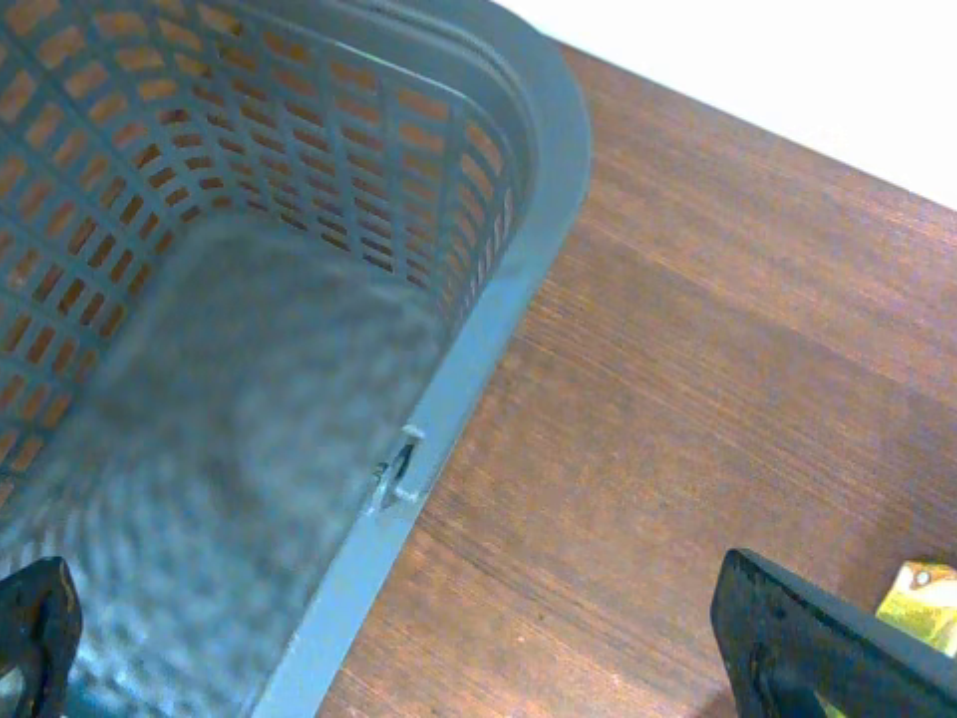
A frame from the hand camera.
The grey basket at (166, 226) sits 17 in from the gripper's fingertips.
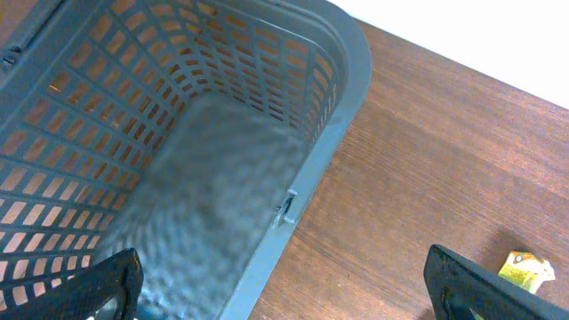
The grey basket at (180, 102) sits 17 in from the gripper's fingertips.
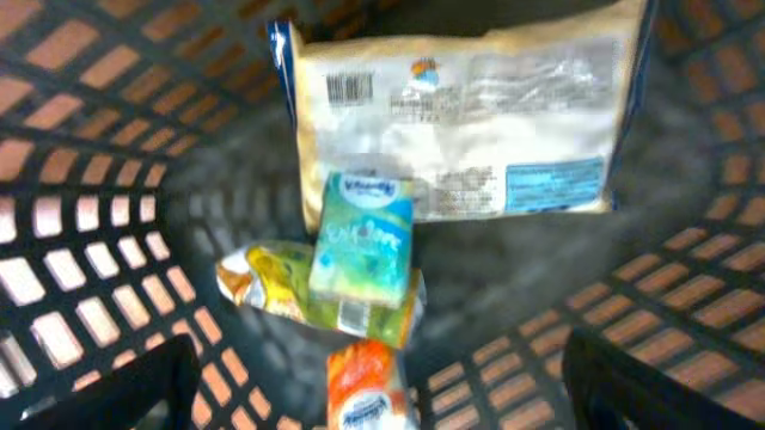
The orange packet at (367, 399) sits 6 in from the gripper's fingertips.
